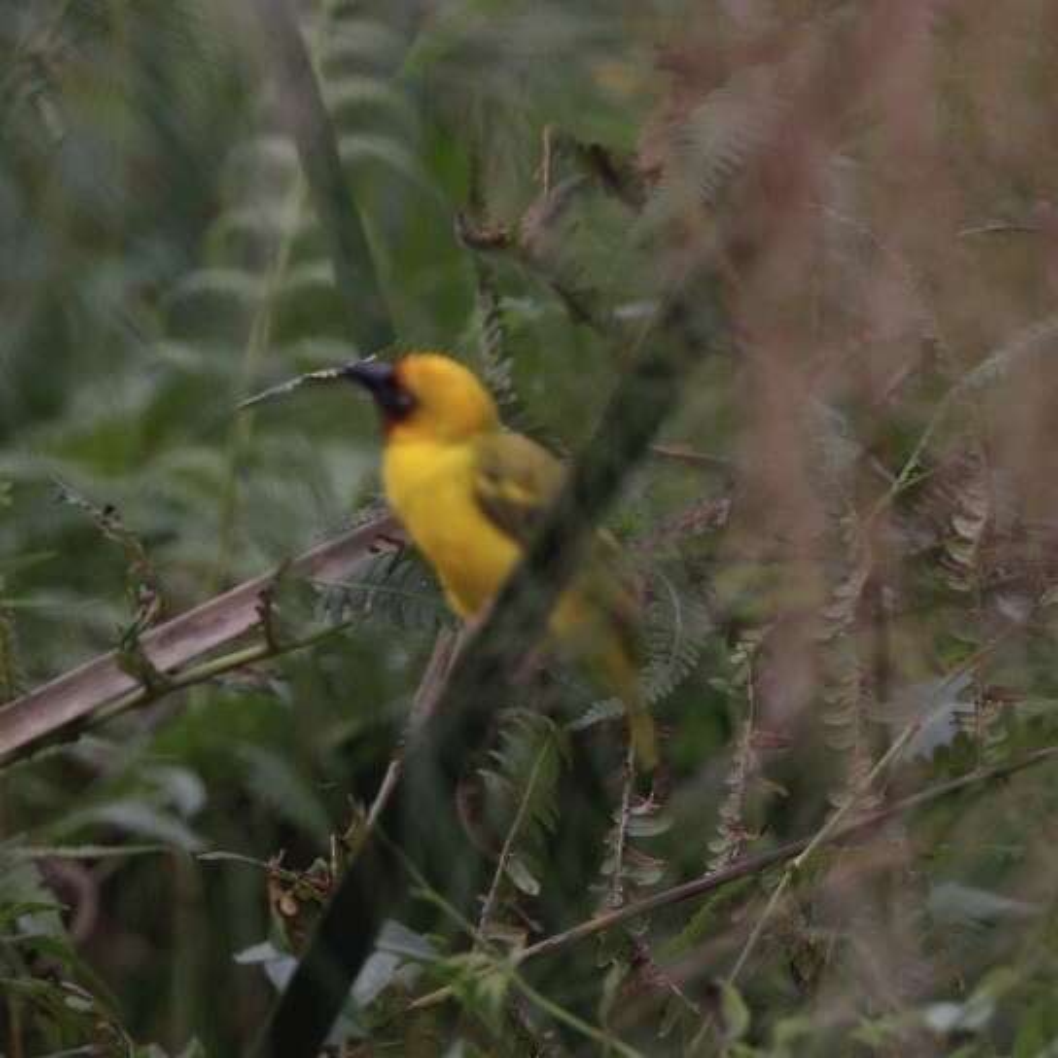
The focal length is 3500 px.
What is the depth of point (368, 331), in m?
1.002
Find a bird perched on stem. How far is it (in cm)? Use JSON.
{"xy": [493, 512], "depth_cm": 90.6}
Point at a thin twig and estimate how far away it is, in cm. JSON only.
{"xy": [852, 802], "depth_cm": 94.0}
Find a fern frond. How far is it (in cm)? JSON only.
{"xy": [522, 806], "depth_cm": 97.0}
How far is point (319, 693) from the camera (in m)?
1.131
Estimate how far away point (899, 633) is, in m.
0.980
